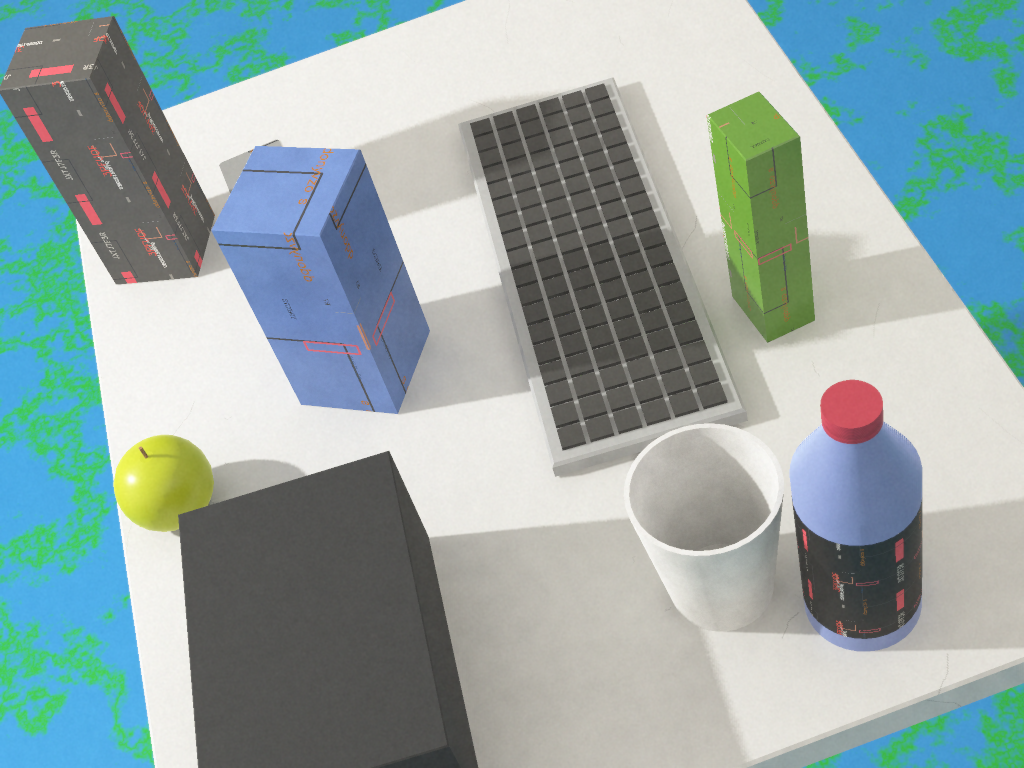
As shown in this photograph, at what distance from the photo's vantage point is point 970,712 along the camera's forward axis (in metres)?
1.706

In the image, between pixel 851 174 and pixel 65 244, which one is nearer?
pixel 851 174

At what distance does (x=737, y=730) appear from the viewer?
839 mm

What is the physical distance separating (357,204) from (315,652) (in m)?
0.292

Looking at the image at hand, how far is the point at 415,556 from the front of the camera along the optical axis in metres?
0.864

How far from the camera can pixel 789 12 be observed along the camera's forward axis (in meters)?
2.543

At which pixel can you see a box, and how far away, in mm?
(324, 276), 932 mm

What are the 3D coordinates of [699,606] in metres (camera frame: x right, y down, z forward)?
(0.107, 0.127, 0.853)

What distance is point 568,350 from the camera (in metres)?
1.018

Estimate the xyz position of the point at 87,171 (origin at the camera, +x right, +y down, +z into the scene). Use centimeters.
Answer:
(-30.8, -15.4, 108.4)

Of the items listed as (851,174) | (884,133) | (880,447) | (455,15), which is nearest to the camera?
(880,447)

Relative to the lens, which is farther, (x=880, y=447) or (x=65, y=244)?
(x=65, y=244)

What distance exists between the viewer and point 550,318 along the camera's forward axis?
1044 millimetres

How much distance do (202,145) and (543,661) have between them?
597 millimetres

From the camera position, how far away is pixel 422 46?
1.291 metres

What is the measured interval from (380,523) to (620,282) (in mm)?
285

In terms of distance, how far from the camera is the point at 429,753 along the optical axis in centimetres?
76.4

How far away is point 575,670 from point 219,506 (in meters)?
0.233
